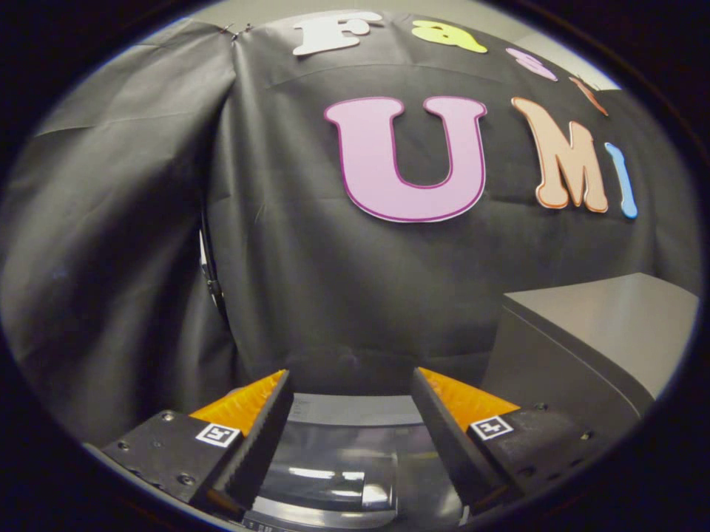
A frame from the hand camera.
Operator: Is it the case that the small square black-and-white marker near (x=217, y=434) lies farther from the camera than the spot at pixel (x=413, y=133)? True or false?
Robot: false
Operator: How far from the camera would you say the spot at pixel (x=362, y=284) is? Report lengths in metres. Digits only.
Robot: 0.450
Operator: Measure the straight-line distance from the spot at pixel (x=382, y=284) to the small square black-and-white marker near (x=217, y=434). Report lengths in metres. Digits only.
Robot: 0.404
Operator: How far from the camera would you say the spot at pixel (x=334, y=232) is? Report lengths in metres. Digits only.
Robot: 0.439
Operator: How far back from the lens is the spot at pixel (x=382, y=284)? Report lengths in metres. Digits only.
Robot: 0.445
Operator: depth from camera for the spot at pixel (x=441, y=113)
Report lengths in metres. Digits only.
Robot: 0.346
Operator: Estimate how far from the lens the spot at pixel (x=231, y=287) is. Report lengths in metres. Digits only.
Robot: 0.418
